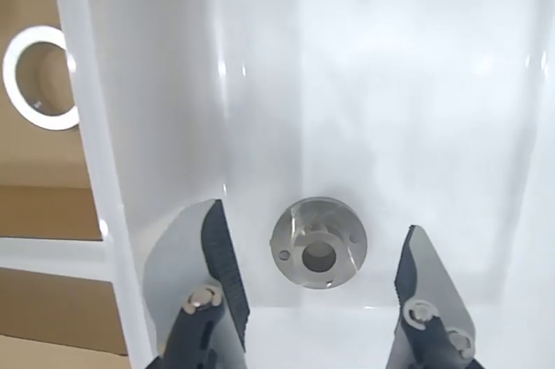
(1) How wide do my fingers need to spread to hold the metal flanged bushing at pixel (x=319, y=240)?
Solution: 2.1 inches or so.
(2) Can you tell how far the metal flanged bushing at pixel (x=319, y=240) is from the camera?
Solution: About 7.3 inches.
